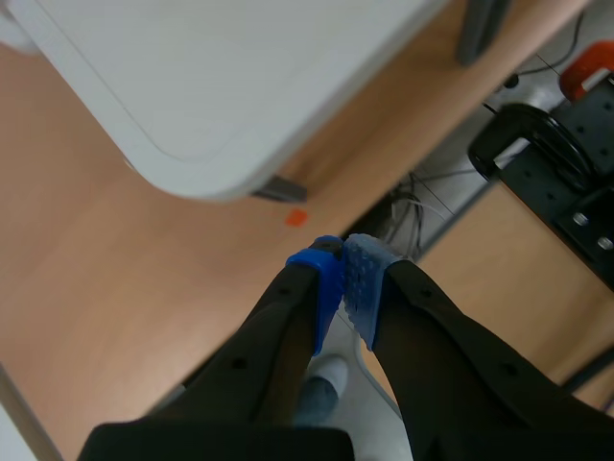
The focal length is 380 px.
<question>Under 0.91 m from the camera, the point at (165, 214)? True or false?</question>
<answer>true</answer>
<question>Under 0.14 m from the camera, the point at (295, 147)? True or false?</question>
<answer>false</answer>
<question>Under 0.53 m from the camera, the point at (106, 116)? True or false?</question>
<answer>true</answer>
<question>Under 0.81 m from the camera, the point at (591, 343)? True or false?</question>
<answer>true</answer>
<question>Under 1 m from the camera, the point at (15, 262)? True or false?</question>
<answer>true</answer>
